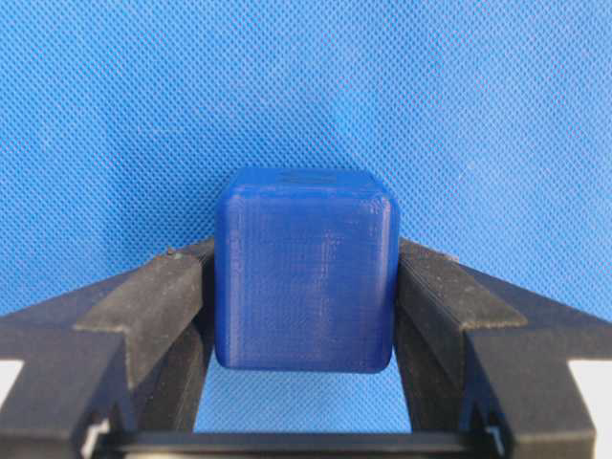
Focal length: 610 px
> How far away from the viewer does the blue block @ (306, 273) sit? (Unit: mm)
roughly 123 mm
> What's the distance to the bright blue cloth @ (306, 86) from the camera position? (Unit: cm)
roughly 15.4 cm
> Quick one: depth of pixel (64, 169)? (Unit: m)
roughly 0.159 m
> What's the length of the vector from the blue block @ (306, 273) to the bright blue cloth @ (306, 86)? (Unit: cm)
roughly 5.4 cm
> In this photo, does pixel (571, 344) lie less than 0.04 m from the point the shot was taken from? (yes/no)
no
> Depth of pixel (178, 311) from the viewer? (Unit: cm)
roughly 11.5 cm
